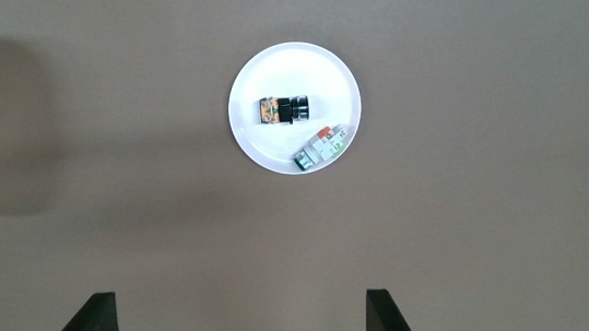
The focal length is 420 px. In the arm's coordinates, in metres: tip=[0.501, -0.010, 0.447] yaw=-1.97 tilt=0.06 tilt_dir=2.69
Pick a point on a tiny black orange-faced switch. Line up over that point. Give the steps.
Tiny black orange-faced switch: pixel (283, 108)
Spot straight below the gripper: (259, 131)
Error right in the picture ≈ 0.034 m
Error up in the picture ≈ 0.033 m
Picture right, in the arm's axes = (cos(yaw), sin(yaw)) = (cos(-1.97), sin(-1.97)) = (-0.389, -0.921)
Picture up, in the arm's axes = (-sin(yaw), cos(yaw)) = (0.921, -0.389)
Move = error right × picture right + error up × picture up = 0.034 × (-0.389, -0.921) + 0.033 × (0.921, -0.389) = (0.017, -0.044) m
New position = tip + move = (0.501, -0.010) + (0.017, -0.044) = (0.518, -0.054) m
Length of the move = √(0.017² + (-0.044)²) = 0.047 m
Lined up already (within 0.02 m)? 0.047 ≥ 0.02, so no
